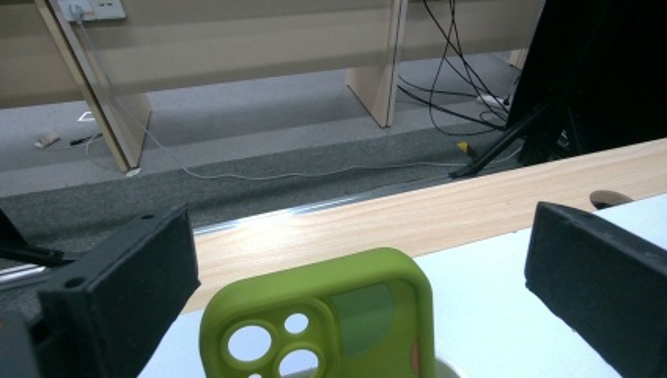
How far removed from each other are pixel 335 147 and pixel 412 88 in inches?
29.51

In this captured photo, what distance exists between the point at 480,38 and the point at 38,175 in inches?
80.63

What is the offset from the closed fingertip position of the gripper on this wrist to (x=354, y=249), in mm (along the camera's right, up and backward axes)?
(11, -48, -205)

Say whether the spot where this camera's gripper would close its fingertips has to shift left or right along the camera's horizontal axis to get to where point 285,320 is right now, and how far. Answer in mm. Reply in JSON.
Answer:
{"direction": "left", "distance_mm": 24}

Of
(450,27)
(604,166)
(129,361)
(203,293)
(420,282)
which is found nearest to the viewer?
(129,361)

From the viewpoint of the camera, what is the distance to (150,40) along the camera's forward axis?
1214 millimetres

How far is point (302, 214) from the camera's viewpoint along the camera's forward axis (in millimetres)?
358

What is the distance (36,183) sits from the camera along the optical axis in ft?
4.70

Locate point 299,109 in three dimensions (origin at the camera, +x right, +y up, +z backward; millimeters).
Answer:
(-185, 448, -1911)

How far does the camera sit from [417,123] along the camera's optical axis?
1.77 m

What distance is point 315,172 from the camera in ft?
4.88

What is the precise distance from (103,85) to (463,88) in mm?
1833

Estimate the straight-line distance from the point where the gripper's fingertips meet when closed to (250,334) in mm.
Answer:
170

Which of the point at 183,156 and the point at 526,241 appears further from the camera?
the point at 183,156

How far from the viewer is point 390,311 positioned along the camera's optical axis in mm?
112

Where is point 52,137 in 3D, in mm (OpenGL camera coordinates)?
(-1373, 254, -1659)

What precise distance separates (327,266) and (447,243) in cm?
24.6

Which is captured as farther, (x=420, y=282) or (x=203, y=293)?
(x=203, y=293)

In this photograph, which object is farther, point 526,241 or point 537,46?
point 537,46

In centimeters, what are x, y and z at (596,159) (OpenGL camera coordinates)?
(33.6, 3.8, -43.0)

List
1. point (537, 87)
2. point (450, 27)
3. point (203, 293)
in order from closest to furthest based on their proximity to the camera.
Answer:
point (203, 293)
point (537, 87)
point (450, 27)

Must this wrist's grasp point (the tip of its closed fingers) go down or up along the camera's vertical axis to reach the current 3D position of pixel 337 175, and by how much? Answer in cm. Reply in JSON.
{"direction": "up", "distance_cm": 6.7}

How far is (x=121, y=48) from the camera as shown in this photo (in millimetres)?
1203

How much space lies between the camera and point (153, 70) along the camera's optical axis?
4.213 ft

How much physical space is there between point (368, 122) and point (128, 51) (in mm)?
1103

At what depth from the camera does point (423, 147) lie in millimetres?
1621

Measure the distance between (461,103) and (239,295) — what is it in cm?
204.8
